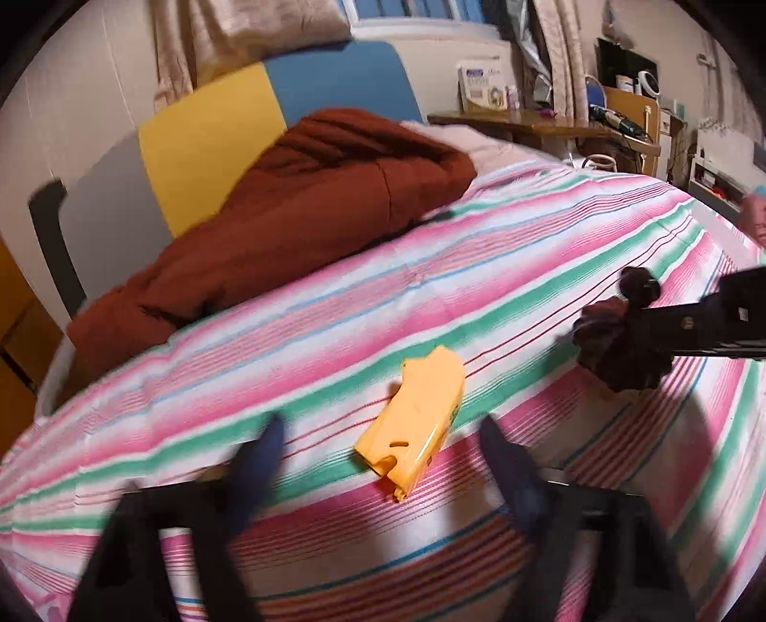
Operator: distance camera the yellow toy seen at (400, 443)
Robot: 4.4 inches.
Operator: How broad is the yellow toy seen at (400, 443)?
Robot: 1.1 inches.
